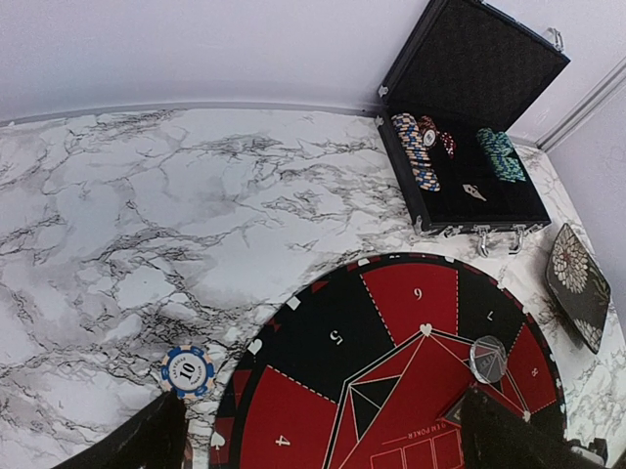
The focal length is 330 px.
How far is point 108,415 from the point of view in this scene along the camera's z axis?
0.223 meters

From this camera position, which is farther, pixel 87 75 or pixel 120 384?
pixel 87 75

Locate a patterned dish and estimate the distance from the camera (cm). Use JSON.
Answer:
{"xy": [579, 283], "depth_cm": 48.3}

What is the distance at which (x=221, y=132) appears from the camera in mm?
395

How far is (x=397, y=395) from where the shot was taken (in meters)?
0.309

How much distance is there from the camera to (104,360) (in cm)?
24.4

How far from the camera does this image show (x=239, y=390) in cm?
27.0

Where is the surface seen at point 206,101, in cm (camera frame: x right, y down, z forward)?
(-15.6, -19.4, 41.3)

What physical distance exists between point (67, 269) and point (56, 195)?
0.095 metres

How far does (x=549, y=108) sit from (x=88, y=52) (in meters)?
0.860

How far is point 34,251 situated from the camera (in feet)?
0.848

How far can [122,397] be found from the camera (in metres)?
0.236

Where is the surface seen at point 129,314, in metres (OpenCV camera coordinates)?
(-0.178, 0.069, 0.270)

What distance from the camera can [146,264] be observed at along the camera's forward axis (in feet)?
0.972

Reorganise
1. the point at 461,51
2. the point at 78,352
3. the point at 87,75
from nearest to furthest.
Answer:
the point at 78,352
the point at 87,75
the point at 461,51

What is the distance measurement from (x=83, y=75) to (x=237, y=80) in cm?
21.2

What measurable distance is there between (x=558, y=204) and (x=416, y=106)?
0.405 meters

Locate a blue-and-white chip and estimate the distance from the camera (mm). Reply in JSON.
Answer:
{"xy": [188, 370], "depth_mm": 217}

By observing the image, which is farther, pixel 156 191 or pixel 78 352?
pixel 156 191

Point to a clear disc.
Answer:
[488, 359]
